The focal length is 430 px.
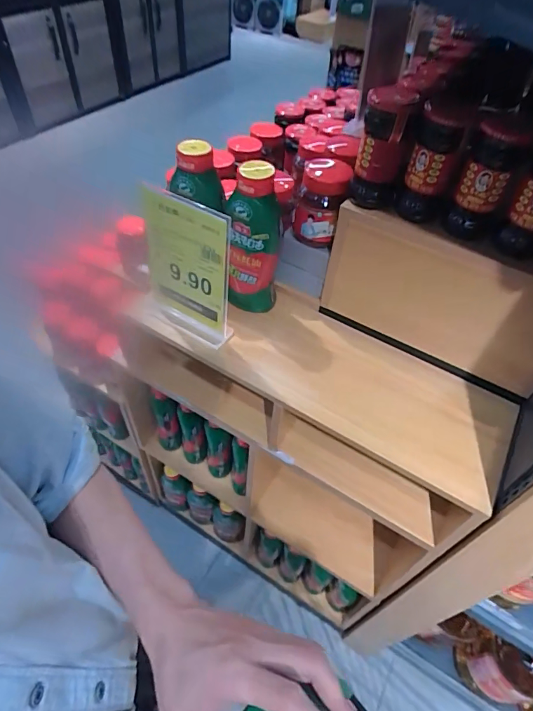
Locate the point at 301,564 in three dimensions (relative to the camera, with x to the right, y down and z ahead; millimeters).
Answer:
(96, 565, 1153)

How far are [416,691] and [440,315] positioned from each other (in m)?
1.150

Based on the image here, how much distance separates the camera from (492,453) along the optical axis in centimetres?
59.4

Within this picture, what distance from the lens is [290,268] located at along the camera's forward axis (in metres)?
0.732

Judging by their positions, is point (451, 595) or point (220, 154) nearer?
point (451, 595)

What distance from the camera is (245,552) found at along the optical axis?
1342 mm

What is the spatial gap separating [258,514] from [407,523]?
1.479 ft

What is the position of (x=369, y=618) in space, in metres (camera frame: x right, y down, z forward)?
(0.242, 0.614, 0.998)

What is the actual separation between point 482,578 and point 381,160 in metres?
0.598

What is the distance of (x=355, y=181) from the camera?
1.902 feet

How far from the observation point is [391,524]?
695 millimetres

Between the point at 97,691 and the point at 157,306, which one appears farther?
the point at 157,306

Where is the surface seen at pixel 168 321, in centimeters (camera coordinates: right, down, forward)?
(-16.5, -5.7, 71.9)

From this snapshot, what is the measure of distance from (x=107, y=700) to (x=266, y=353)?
0.459 m

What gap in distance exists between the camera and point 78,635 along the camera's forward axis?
31.9 cm

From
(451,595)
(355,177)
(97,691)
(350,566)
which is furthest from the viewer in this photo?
(350,566)

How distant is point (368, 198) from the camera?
57.7 centimetres

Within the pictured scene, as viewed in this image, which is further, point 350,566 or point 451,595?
point 350,566

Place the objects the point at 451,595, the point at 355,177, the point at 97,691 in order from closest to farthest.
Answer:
the point at 97,691
the point at 355,177
the point at 451,595

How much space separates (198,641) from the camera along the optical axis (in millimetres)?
313

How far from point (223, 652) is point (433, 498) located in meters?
0.504

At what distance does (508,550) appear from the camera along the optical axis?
546 mm

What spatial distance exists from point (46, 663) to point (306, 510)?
816mm
